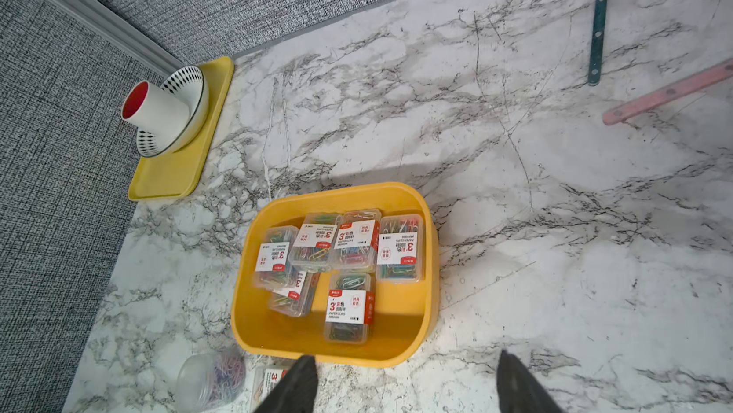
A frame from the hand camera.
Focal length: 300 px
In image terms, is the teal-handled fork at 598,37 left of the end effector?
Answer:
No
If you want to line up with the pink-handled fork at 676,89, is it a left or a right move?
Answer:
Right
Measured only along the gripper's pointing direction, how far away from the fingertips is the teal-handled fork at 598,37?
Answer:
0.324m
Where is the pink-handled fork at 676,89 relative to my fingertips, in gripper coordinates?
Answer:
Right by 0.264m, up by 0.054m and forward by 0.248m
